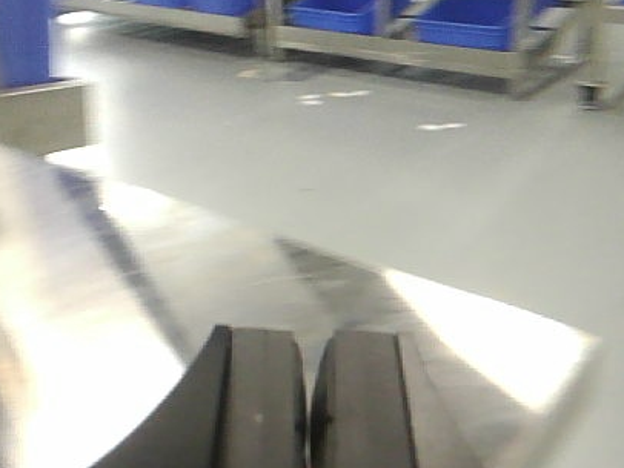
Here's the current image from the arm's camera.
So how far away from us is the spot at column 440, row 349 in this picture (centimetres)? 37.8 cm.
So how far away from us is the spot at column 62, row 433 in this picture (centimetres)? 32.4 cm.
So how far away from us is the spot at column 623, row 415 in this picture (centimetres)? 137.5 cm.
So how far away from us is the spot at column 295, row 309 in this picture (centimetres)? 41.3 cm.
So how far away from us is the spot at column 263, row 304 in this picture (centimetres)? 41.9 cm.
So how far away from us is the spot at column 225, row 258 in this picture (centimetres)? 47.0 cm.
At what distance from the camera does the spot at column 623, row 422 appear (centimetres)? 135.9 cm.
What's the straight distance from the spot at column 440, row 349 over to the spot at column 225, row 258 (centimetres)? 15.4 cm.
